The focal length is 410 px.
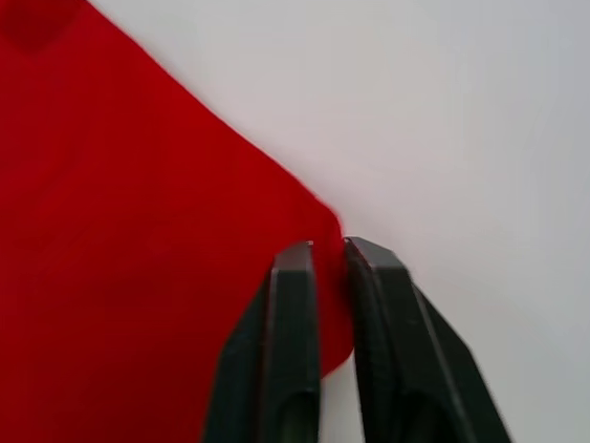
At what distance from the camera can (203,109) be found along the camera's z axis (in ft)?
0.48

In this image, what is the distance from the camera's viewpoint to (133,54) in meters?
0.16

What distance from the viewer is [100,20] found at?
0.573 feet

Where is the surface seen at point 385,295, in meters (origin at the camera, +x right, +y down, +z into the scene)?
(0.015, 0.013, 0.070)

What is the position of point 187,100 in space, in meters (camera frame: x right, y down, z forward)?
(-0.039, -0.044, 0.150)

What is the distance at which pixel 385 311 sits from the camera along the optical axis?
67 millimetres

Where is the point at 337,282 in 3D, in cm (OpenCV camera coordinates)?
(1.0, 1.4, 9.2)

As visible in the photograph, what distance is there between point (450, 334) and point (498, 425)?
0.01m

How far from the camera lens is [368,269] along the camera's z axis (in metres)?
0.08

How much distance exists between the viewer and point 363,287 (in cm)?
7.5

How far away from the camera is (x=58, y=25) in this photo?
0.579ft

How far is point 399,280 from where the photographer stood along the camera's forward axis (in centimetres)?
7.3

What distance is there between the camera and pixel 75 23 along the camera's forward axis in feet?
0.58
